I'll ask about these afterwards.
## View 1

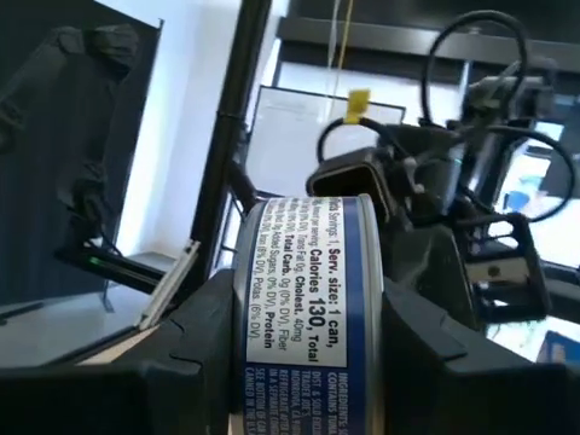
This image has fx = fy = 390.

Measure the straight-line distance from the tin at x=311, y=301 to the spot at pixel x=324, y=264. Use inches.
0.4 in

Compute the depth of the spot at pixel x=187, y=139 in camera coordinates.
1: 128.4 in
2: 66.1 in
1

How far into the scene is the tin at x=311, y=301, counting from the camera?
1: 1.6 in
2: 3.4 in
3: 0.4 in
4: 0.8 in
2

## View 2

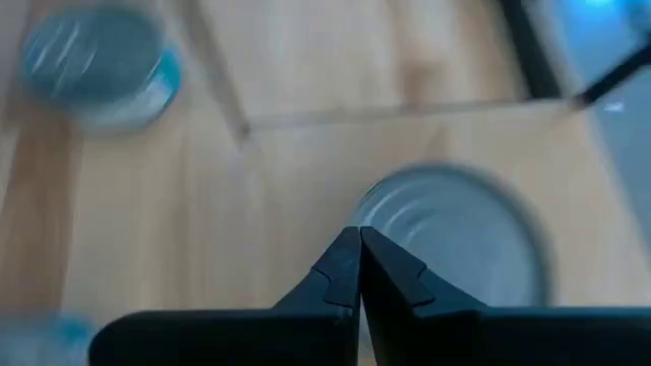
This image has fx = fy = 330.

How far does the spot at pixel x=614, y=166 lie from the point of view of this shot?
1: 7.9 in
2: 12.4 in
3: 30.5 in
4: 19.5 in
1

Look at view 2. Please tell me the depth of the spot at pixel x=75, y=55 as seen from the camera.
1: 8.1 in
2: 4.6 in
1

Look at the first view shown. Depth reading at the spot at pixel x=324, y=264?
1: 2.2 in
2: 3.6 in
2

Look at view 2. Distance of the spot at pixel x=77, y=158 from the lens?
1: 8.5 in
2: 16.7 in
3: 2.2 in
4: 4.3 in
1

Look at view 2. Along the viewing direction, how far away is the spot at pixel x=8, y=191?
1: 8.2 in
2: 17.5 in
1

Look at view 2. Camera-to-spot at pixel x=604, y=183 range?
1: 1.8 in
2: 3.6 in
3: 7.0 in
3

